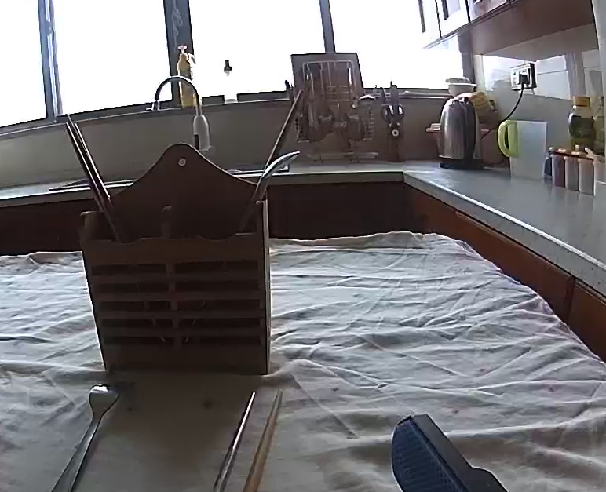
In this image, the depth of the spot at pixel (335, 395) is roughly 34.6 cm.
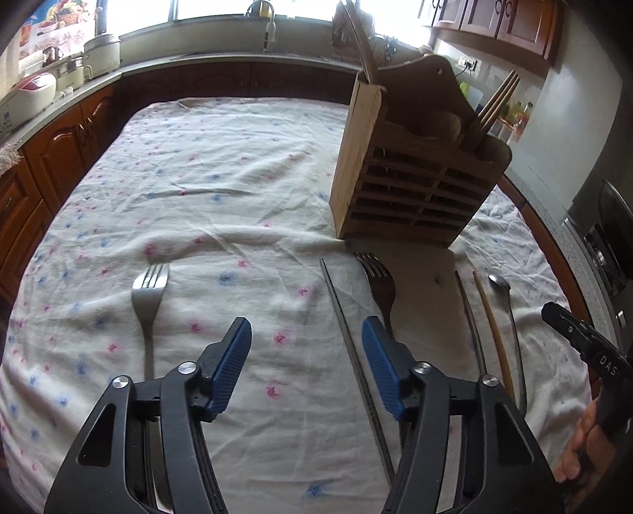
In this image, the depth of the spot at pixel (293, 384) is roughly 14.0 cm.
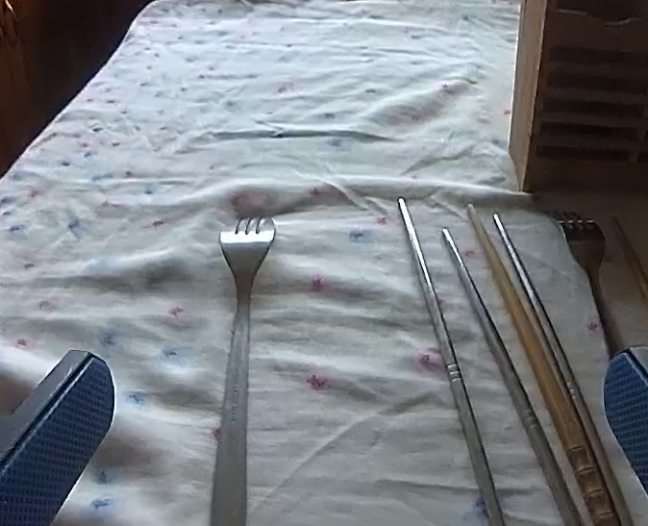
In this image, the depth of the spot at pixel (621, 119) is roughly 30.3 cm.
